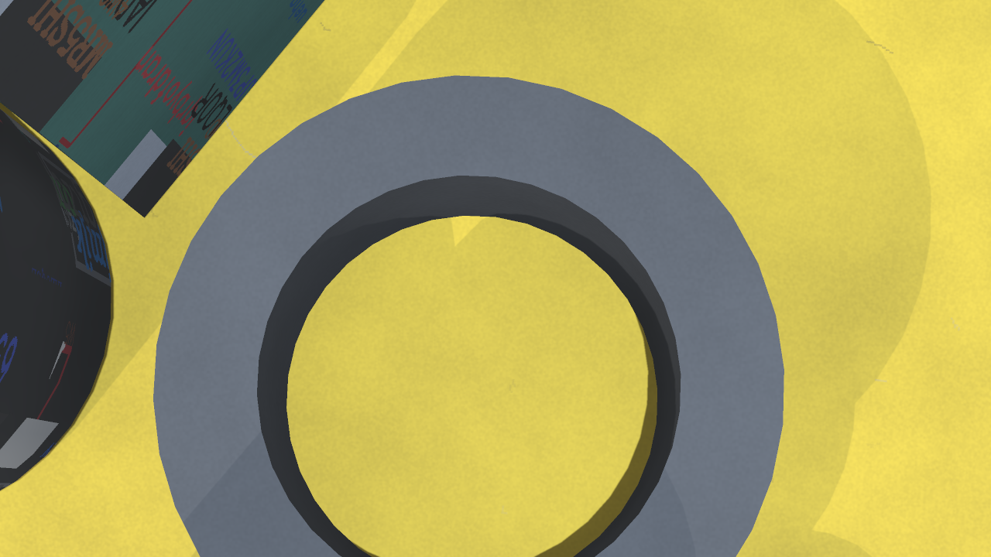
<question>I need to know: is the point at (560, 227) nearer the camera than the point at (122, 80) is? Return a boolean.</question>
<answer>false</answer>
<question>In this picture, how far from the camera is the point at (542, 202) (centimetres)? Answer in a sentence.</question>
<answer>The z-distance from the camera to the point at (542, 202) is 35.2 cm.</answer>
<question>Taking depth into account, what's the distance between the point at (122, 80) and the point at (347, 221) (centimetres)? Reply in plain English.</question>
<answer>Straight-line distance, the point at (122, 80) to the point at (347, 221): 5.2 cm.</answer>
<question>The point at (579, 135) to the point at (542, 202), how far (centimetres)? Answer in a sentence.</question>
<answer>The distance from the point at (579, 135) to the point at (542, 202) is 1.9 cm.</answer>
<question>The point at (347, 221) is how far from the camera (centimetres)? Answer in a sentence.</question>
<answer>The point at (347, 221) sits 34.3 cm from the camera.</answer>
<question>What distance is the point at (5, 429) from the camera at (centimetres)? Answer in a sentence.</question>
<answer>The point at (5, 429) has a depth from the camera of 33.1 cm.</answer>
